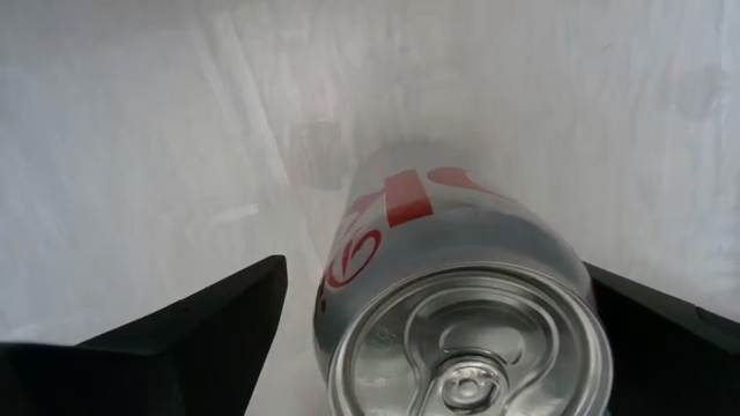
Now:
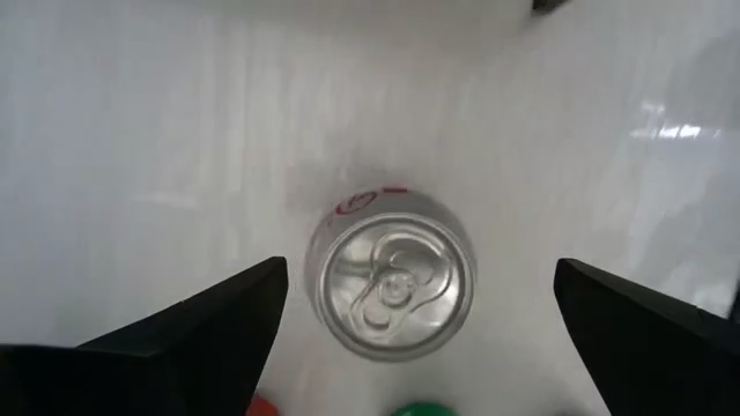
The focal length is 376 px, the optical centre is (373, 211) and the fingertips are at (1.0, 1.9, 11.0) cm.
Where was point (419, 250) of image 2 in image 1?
[489, 308]
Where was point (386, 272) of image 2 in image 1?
[441, 367]
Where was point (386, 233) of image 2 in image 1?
[418, 302]
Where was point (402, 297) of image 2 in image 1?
[482, 393]
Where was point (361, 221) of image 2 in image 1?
[366, 306]
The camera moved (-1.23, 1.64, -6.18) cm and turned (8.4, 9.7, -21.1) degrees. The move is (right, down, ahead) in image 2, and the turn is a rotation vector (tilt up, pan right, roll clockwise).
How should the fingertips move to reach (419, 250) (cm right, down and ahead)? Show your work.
In image 1: (489, 308)
Lens distortion: small
Without the rotation = (489, 308) rotated by (-8.4, -9.7, 21.1) degrees = (375, 390)
Disparity in y = 390 - 250 = 140 px
Pixels from centre = 390 - 211 = 179 px
Depth = (focal length * move down - pixels from centre * move ahead) / disparity = (376 * 1.64 - 179 * (-6.18)) / 140 = (616.64 - (-1106.22)) / 140 = 1722.86 / 140 = 12.3 cm
Right of the camera = (x - centre x) * depth / focal length = (419 - 373) * 12.3 / 376 = 1.5 cm
Down from the camera = (y - centre y) * depth / focal length = (250 - 211) * 12.3 / 376 = 1.3 cm
From the fingertips = (right, down, depth) - fingertips = (1.5, 1.3, 12.3) - (1.0, 1.9, 11.0) = (0.5, -0.6, 1.3) cm
If I closed now, would that point be between the fingertips? no
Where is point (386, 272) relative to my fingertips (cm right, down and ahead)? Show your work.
In image 1: (441, 367)
Lens distortion: small
Without the rotation = (441, 367) rotated by (-8.4, -9.7, 21.1) degrees = (305, 438)
Disparity in y = 438 - 272 = 166 px
Pixels from centre = 438 - 211 = 227 px
Depth = (focal length * move down - pixels from centre * move ahead) / disparity = (376 * 1.64 - 227 * (-6.18)) / 166 = (616.64 - (-1402.86)) / 166 = 2019.5 / 166 = 12.2 cm
Right of the camera = (x - centre x) * depth / focal length = (386 - 373) * 12.2 / 376 = 0.4 cm
Down from the camera = (y - centre y) * depth / focal length = (272 - 211) * 12.2 / 376 = 2.0 cm
From the fingertips = (right, down, depth) - fingertips = (0.4, 2.0, 12.2) - (1.0, 1.9, 11.0) = (-0.6, 0.1, 1.2) cm
If I closed now, would that point be between the fingertips? maybe
